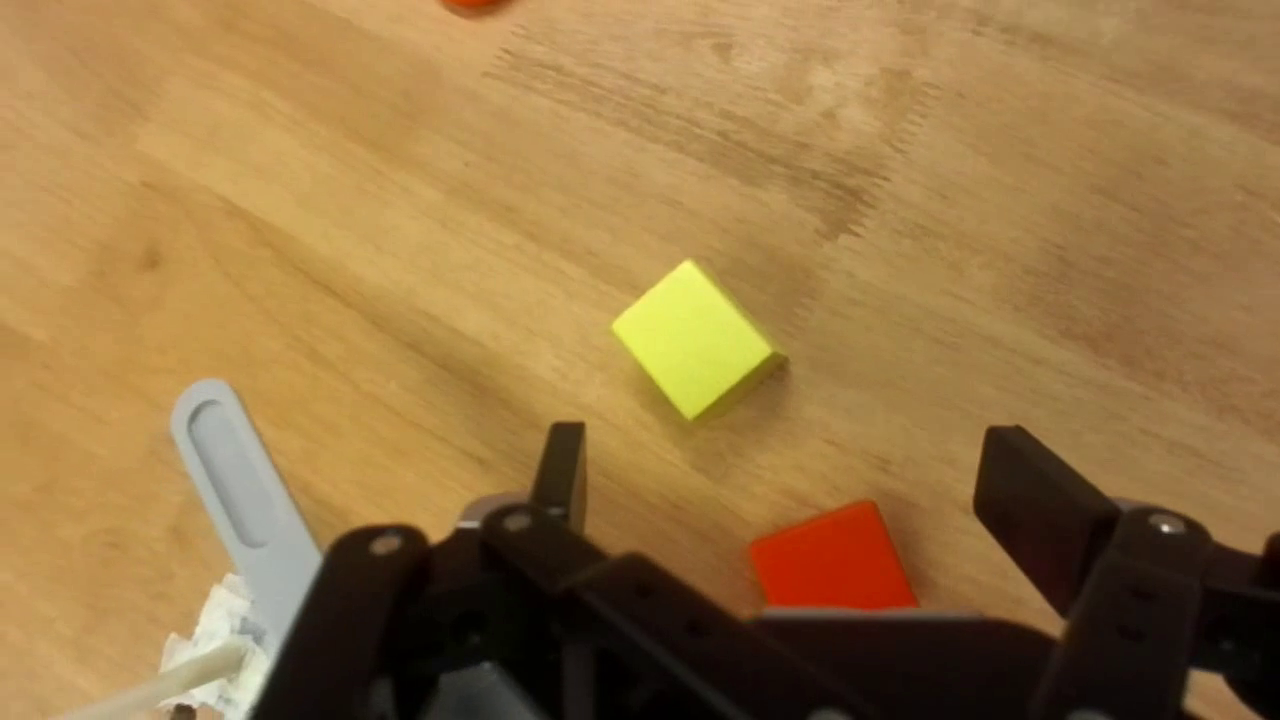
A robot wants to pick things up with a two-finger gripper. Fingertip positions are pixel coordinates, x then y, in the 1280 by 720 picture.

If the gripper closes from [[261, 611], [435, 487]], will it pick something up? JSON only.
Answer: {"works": true}

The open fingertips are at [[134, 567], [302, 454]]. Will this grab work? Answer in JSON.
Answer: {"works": false, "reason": "finger_hits_object"}

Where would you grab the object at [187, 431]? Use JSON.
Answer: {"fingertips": [[212, 558], [445, 455]]}

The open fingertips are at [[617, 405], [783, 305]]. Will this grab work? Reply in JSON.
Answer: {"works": true}

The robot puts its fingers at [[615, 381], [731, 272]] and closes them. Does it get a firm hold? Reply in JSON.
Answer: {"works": true}

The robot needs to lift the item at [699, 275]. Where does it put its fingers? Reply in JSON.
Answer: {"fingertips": [[631, 412], [766, 296]]}

